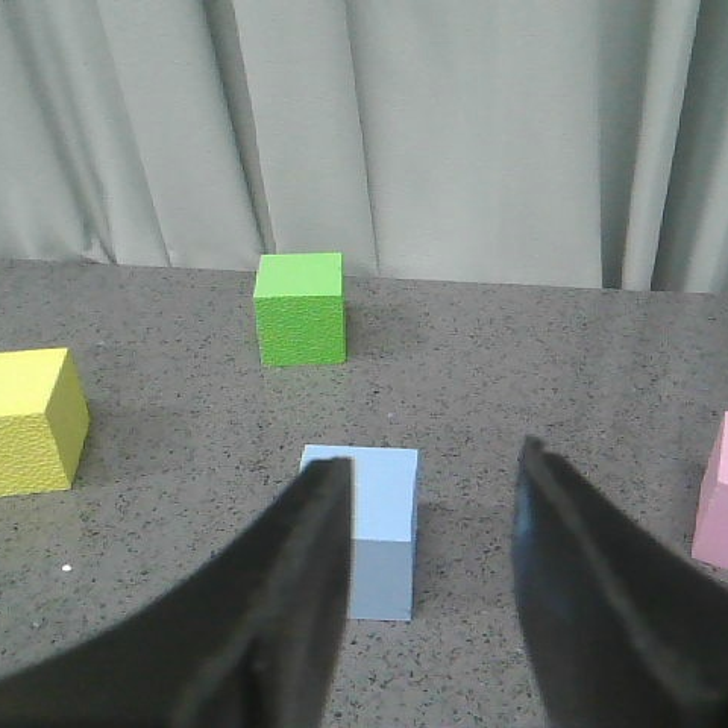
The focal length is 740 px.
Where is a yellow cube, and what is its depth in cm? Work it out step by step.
Position in the image: (15, 410)
Edges: (9, 351), (20, 494)
Size in pixels = sqrt((20 - 9)^2 + (494 - 351)^2) = 143 px
Actual size: about 8.5 cm
Depth = focal length * actual size / size in pixels = 740 * 8.5 / 143 = 44.0 cm
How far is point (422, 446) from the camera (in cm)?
48.1
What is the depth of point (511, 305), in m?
0.625
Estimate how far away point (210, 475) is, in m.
0.456
